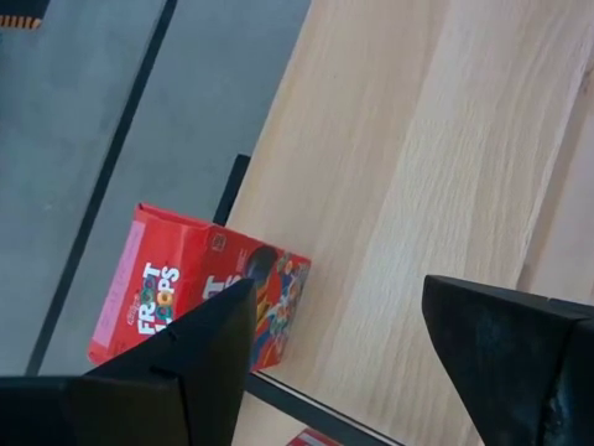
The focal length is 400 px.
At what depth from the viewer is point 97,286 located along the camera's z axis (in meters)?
1.640

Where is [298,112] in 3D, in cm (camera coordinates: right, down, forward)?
(0.1, -8.3, 30.3)

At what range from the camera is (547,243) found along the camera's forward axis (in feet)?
1.158

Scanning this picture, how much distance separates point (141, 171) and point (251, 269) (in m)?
1.633

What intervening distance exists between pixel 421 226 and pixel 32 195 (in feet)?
7.011

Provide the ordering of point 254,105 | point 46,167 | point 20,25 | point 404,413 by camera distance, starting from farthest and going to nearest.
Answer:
point 20,25 → point 46,167 → point 254,105 → point 404,413

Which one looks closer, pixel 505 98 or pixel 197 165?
pixel 505 98

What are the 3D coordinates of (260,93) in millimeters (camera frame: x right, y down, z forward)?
(-141, -500, 1554)

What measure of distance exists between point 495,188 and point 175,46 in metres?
1.831

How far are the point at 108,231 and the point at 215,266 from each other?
66.54 inches

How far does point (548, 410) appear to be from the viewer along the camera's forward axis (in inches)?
2.35

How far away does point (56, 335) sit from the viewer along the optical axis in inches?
65.61

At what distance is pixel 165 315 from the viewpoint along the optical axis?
0.160 m

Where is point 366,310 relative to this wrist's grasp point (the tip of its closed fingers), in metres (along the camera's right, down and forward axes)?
(0.033, 0.035, 0.145)

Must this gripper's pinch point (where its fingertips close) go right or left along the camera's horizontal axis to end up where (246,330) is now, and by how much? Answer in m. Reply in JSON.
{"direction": "left", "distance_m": 0.023}

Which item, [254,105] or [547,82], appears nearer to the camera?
[547,82]

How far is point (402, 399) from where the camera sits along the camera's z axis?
9.25 inches

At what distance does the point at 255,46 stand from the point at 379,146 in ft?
4.933

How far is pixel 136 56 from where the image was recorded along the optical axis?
1.846 meters

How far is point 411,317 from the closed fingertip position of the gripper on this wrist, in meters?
0.151

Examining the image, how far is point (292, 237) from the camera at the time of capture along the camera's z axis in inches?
11.12

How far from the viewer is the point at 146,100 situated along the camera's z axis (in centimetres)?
176.2

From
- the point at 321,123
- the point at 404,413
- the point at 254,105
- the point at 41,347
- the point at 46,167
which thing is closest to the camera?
the point at 404,413

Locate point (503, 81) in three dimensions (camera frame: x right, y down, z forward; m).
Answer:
(0.131, -0.090, 0.253)

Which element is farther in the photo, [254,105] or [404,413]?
[254,105]

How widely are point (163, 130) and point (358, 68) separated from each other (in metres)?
1.547

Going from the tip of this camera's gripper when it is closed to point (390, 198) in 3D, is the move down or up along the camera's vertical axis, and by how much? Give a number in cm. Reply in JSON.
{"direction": "up", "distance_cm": 3.6}
